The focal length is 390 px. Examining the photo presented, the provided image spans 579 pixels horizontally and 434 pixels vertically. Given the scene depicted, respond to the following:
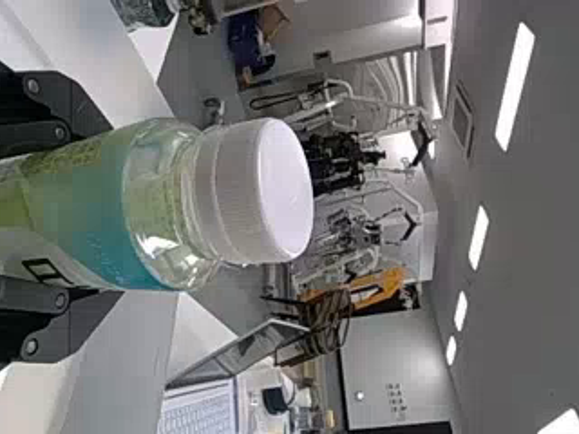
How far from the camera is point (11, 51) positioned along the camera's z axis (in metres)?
0.331

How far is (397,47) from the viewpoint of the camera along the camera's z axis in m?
4.666

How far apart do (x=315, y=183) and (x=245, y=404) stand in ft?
7.565

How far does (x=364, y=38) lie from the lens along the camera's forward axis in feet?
15.975

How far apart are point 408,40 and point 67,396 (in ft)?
16.989

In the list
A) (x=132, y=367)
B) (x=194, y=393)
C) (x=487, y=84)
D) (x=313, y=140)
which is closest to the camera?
(x=132, y=367)

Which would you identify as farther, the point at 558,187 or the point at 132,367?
the point at 558,187

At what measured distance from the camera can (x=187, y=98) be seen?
2.872m

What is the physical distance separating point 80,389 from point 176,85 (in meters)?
2.675

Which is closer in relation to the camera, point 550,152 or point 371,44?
point 550,152

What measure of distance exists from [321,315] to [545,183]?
7.569ft

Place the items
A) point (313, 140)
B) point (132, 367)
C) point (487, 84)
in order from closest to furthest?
1. point (132, 367)
2. point (313, 140)
3. point (487, 84)

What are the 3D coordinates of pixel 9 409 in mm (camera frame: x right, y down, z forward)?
(-198, 137, 276)

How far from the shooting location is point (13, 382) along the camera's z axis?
282 mm

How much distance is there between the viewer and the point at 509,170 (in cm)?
393.6

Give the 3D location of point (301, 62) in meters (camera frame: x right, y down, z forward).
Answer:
(0.145, -1.939, 4.905)

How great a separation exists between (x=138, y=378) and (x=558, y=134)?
3.635 m

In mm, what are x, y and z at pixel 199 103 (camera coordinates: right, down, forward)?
(-712, -898, 3107)

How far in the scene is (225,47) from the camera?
4218 mm

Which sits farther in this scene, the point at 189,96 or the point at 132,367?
the point at 189,96

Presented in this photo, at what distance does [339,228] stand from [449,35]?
2365 millimetres

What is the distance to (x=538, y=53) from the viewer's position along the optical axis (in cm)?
311.5

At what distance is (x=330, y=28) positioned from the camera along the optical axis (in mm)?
5007
